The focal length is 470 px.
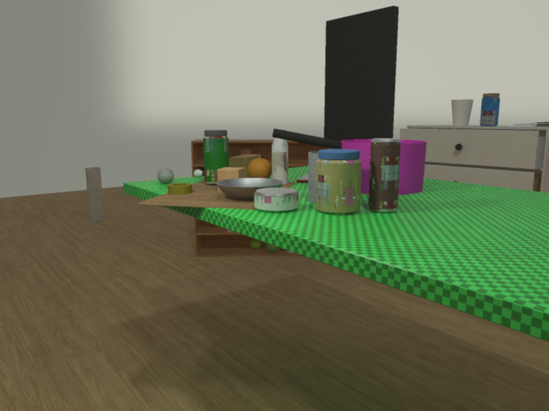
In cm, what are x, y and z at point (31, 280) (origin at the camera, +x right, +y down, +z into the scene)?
(-122.4, 37.8, 234.2)

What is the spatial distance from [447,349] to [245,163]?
0.990m

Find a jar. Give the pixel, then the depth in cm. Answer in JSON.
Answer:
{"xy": [338, 181], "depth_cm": 81.6}

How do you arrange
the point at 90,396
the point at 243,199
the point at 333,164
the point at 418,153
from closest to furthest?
1. the point at 333,164
2. the point at 243,199
3. the point at 418,153
4. the point at 90,396

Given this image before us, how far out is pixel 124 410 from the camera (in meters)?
1.304

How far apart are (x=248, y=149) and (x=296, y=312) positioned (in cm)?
108.9

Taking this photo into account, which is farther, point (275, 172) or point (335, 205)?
point (275, 172)

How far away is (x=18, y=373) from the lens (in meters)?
1.493

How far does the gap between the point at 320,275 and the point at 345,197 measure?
64.39 inches

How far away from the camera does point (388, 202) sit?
84.0 centimetres

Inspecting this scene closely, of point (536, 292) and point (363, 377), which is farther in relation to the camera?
point (363, 377)

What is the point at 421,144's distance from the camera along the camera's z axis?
1.047 metres

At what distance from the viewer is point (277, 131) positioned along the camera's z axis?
112.4 centimetres

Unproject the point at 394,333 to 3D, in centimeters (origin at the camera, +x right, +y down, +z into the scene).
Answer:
(45.4, 48.5, 176.3)

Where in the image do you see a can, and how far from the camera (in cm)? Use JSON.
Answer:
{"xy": [384, 175], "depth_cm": 83.2}

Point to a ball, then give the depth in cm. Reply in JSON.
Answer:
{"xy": [165, 175], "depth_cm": 120.1}

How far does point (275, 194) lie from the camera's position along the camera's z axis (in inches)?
33.23

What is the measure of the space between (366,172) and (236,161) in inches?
16.46

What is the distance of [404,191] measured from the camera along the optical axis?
3.437ft

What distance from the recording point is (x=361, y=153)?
1.048 metres
